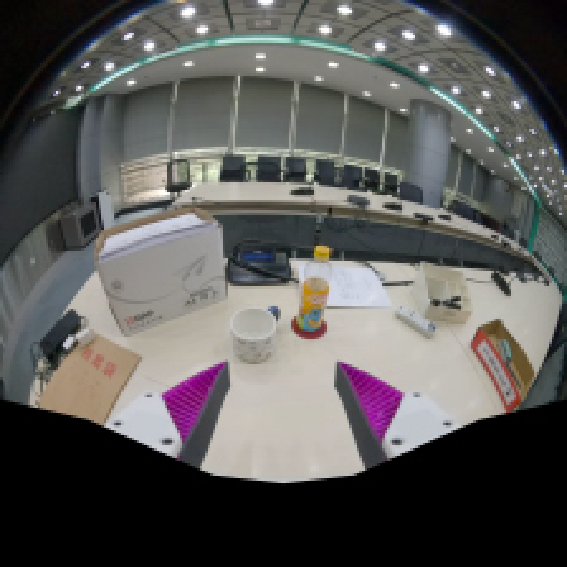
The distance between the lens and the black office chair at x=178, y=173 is 3984mm.
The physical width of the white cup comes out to 83mm.
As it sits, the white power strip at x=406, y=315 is 27mm tall.
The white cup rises 81mm from the work surface.
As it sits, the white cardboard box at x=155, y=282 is 216mm tall.
